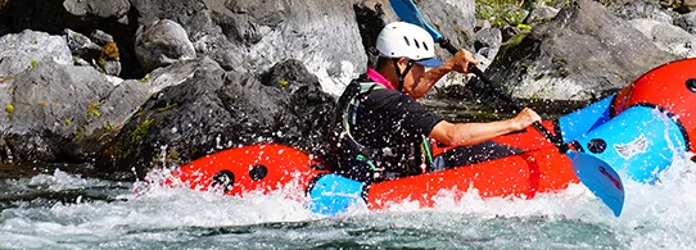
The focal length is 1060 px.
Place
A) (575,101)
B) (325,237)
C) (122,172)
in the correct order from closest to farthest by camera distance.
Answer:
(325,237), (122,172), (575,101)

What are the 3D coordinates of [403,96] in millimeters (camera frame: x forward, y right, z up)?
(5020, 266, 134)

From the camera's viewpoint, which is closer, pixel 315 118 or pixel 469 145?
pixel 469 145

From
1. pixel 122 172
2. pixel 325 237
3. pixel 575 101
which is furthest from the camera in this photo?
pixel 575 101

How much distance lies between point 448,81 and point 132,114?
3391 mm

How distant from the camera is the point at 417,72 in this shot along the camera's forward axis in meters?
5.22

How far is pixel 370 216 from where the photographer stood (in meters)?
4.95

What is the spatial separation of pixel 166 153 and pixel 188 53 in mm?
1964

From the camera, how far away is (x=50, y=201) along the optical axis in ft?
18.0

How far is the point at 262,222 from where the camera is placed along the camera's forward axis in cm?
496

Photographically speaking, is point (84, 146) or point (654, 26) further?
point (654, 26)

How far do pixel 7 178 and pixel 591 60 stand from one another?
204 inches

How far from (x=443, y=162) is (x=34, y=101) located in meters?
2.90

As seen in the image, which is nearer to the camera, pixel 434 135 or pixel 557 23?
pixel 434 135

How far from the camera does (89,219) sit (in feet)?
16.2

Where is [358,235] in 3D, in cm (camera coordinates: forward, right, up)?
(457, 5, -47)

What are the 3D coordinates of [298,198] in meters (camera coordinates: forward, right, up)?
(5.15, -0.23, -0.35)

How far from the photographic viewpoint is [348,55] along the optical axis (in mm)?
9041

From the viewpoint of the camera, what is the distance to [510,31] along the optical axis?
11.1 m

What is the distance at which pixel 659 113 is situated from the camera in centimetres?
570

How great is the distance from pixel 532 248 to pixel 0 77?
426 cm

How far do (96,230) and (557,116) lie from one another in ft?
14.5

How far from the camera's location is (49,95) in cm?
690
